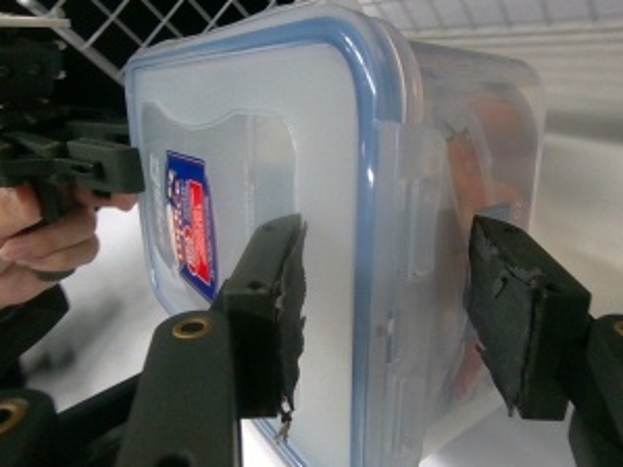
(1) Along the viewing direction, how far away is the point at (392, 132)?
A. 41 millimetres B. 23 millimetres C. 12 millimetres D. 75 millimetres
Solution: D
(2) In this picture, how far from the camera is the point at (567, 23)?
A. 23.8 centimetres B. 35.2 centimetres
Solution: A
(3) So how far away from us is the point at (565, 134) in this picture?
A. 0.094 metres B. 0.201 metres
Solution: B
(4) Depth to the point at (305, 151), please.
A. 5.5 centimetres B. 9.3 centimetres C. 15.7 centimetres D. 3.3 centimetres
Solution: B
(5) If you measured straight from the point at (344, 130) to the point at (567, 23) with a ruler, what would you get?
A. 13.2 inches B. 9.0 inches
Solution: B
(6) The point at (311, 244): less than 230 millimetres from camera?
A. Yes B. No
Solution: A
